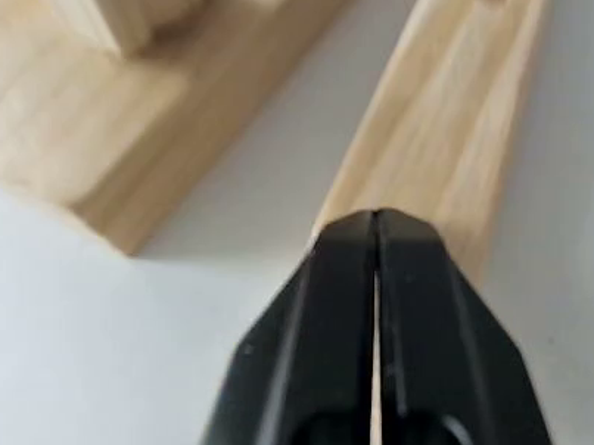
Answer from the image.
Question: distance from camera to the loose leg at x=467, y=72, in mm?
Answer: Its depth is about 112 millimetres.

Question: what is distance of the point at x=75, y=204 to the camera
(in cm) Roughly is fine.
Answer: Depth: 10 centimetres.

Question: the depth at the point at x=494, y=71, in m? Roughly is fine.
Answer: I'd say 0.11 metres.

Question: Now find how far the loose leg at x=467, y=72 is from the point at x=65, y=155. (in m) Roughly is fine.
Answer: Best guess: 0.10 metres.

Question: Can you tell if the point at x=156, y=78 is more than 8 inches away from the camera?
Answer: nope

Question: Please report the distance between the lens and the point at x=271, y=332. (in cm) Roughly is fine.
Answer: It's about 7 centimetres away.

